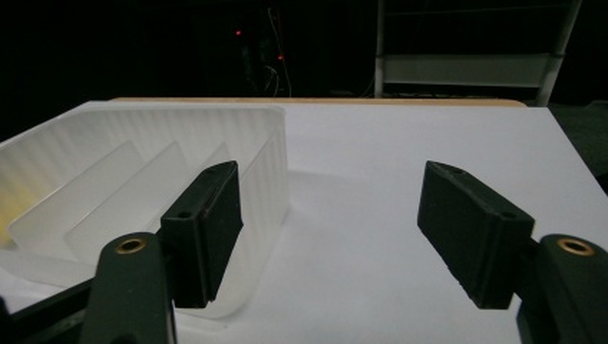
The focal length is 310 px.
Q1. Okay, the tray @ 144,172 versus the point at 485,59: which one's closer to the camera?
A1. the tray @ 144,172

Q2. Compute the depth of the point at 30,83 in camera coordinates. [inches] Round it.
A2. roughly 44 inches

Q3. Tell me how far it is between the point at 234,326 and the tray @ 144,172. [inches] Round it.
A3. roughly 5 inches

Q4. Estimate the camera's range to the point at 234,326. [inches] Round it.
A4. roughly 8 inches

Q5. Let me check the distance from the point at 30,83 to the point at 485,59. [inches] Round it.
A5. roughly 73 inches

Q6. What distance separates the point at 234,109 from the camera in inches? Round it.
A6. roughly 10 inches

